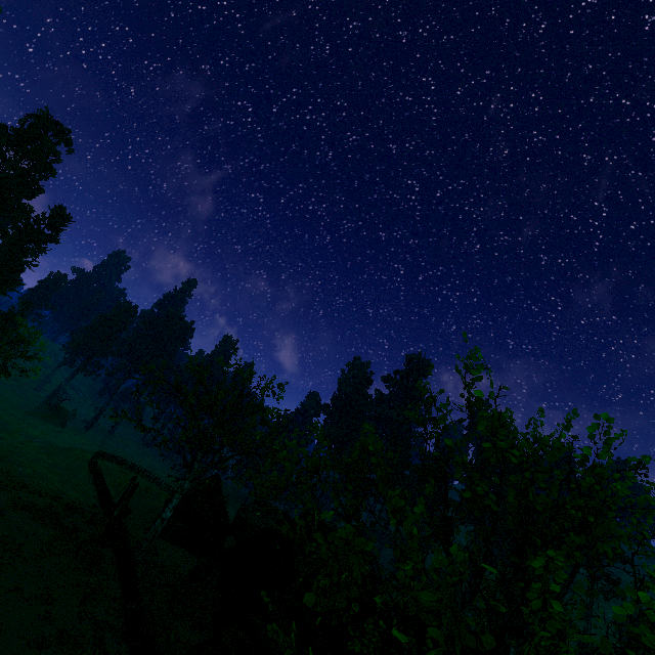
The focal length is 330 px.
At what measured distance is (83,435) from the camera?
6931cm

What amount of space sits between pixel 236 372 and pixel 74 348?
70640 mm

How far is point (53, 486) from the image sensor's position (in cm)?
3008

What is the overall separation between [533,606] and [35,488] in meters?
37.2

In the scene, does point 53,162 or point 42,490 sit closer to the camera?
point 42,490

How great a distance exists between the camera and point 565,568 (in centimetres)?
581

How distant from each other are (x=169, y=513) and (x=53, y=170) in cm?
6496

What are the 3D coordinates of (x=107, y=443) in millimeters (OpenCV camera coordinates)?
(-50064, 26491, 74688)

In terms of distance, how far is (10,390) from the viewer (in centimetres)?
7344

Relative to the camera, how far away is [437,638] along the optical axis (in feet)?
10.9

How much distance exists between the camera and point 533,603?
3936 mm

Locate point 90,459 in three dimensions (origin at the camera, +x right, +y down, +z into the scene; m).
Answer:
(-32.58, 18.08, 45.03)

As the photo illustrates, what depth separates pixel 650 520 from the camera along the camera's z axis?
823 centimetres

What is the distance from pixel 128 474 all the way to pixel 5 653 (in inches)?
1782

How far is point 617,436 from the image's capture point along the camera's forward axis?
826 centimetres

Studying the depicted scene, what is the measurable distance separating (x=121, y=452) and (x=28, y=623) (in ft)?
221

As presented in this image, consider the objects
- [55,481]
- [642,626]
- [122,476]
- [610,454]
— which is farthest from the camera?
[122,476]

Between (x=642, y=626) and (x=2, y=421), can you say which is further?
(x=2, y=421)

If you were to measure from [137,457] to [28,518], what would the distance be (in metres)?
62.5

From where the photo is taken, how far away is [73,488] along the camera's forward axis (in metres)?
33.3

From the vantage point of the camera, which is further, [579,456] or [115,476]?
[115,476]

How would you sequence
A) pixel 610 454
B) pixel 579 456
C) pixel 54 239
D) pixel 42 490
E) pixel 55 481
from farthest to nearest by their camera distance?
pixel 54 239 → pixel 55 481 → pixel 42 490 → pixel 579 456 → pixel 610 454

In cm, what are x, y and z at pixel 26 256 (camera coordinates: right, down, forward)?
(-5677, -1340, 6169)
